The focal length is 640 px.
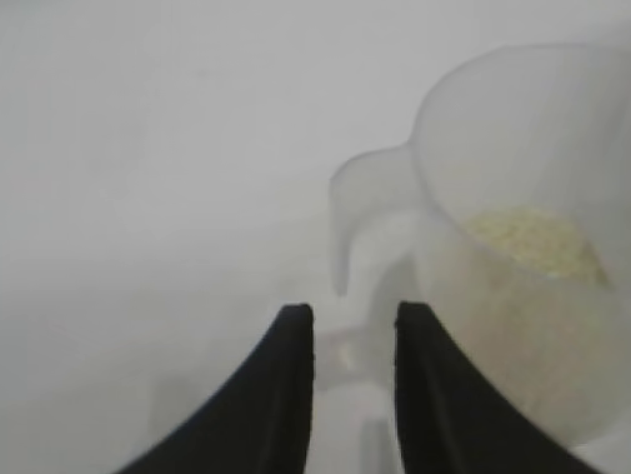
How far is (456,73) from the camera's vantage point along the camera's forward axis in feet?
0.88

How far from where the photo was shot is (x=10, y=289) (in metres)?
0.21

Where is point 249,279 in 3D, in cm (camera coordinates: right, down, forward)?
(-2.0, 1.3, 20.3)

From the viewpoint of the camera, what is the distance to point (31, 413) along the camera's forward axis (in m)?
0.18

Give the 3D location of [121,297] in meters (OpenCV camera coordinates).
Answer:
(-0.058, 0.018, 0.202)

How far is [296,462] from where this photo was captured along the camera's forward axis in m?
0.10

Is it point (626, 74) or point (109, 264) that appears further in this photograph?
point (626, 74)

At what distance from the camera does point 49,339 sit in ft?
0.64

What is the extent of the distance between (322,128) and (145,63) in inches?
3.57

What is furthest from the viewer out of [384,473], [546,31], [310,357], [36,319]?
[546,31]

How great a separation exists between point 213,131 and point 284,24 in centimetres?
8.2

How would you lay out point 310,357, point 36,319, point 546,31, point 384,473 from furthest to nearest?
point 546,31
point 36,319
point 384,473
point 310,357

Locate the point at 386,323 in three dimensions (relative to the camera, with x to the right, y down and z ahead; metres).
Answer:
(0.021, 0.025, 0.189)

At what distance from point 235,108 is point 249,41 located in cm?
4.8

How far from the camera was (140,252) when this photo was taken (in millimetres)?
213

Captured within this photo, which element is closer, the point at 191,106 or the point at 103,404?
the point at 103,404

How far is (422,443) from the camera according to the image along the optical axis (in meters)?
0.09

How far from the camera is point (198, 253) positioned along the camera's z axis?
0.693 feet

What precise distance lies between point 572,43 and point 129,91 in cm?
19.4

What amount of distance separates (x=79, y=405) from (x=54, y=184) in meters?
0.09

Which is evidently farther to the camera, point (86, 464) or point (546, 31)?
point (546, 31)

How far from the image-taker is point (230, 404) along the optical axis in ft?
0.28

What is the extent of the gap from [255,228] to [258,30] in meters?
0.12
